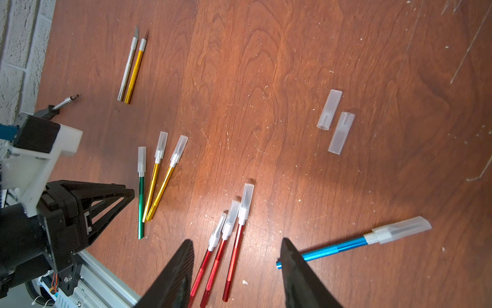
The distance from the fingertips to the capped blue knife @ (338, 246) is 0.132m.
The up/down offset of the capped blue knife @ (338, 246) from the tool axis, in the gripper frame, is 0.069m down.
